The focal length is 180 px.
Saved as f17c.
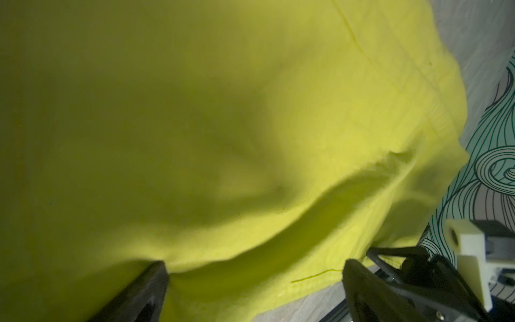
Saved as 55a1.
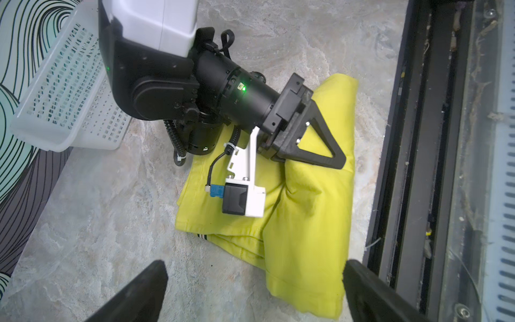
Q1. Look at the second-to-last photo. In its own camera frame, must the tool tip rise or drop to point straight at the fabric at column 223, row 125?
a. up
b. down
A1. a

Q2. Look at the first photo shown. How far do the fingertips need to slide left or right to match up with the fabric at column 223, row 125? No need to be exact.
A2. 15 millimeters to the left

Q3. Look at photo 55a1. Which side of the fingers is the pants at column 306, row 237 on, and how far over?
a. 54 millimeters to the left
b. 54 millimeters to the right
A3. b

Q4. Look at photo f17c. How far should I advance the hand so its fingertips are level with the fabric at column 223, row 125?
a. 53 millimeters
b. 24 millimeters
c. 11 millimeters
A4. b

